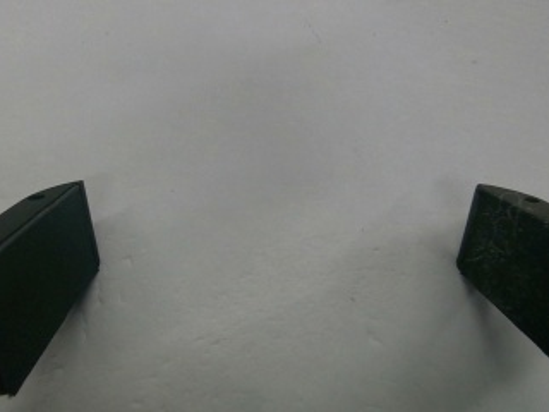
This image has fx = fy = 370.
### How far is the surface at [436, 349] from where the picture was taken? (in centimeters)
Somewhere near 12.6 cm.

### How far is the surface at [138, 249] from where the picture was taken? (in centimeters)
Somewhere near 12.7 cm.

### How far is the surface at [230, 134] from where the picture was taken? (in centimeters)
Somewhere near 14.2 cm.

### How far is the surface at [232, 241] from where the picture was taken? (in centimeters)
Somewhere near 13.0 cm.

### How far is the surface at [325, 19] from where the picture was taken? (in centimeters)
Somewhere near 16.3 cm.

